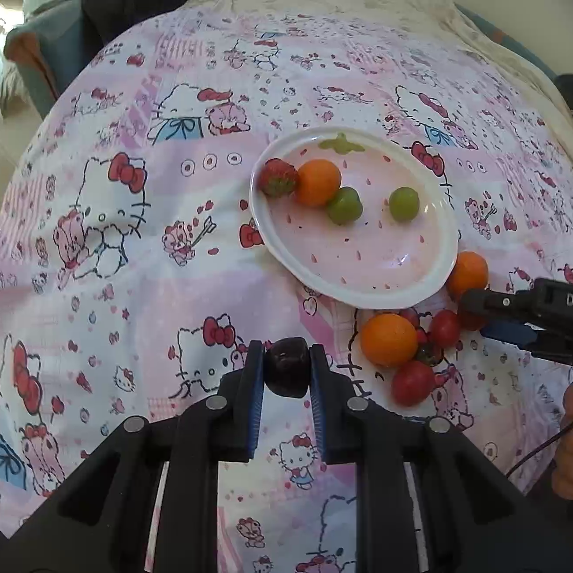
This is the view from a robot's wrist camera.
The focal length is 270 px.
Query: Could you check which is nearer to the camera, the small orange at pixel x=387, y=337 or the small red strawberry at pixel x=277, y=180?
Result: The small orange
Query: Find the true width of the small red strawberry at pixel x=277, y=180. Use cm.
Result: 3.1 cm
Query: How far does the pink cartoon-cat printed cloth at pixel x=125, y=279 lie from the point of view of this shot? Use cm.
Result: 17.7 cm
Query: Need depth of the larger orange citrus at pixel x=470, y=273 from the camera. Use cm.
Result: 19.9 cm
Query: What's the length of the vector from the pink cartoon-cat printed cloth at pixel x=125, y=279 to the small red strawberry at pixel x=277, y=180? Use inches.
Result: 5.5 in
